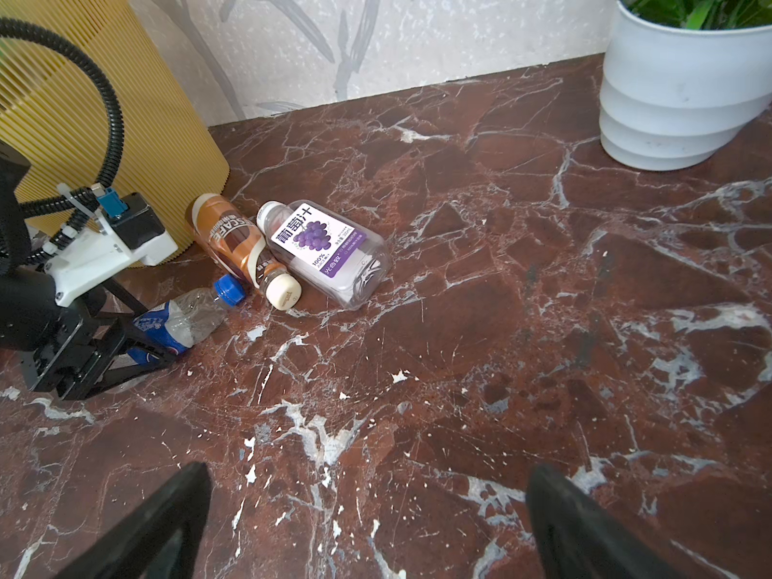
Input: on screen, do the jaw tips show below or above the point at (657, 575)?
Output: Above
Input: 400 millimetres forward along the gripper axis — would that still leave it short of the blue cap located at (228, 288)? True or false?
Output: False
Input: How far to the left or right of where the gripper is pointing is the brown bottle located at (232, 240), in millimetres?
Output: left by 130
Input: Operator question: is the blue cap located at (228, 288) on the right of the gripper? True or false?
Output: False
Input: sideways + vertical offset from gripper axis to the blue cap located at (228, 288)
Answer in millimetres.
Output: left by 134; down by 60
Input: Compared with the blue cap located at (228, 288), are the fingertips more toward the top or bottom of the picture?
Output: Bottom
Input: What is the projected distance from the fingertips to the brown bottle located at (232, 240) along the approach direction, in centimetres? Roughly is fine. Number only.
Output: 26
